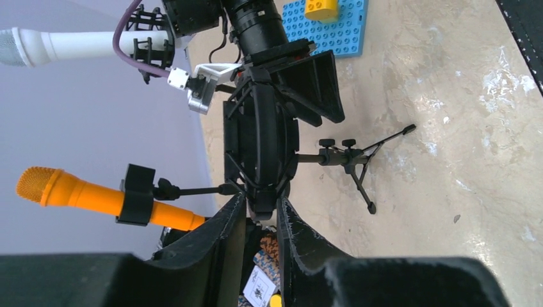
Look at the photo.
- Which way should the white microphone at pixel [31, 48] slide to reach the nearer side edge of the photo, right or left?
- Left.
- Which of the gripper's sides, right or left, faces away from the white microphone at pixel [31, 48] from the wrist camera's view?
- Right.
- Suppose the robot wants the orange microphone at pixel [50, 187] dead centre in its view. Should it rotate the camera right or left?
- Left.
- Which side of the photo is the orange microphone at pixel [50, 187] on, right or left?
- Left.
